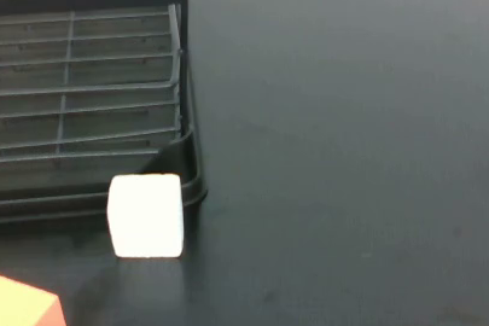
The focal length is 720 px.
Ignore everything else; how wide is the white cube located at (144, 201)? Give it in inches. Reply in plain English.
The width across the white cube located at (144, 201) works out to 1.3 inches.
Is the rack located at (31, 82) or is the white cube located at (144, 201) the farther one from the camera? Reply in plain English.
In terms of distance to the camera, between the rack located at (31, 82) and the white cube located at (144, 201) the larger belongs to the rack.
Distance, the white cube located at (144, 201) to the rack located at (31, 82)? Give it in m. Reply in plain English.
The actual distance between the white cube located at (144, 201) and the rack located at (31, 82) is close to 0.141 meters.
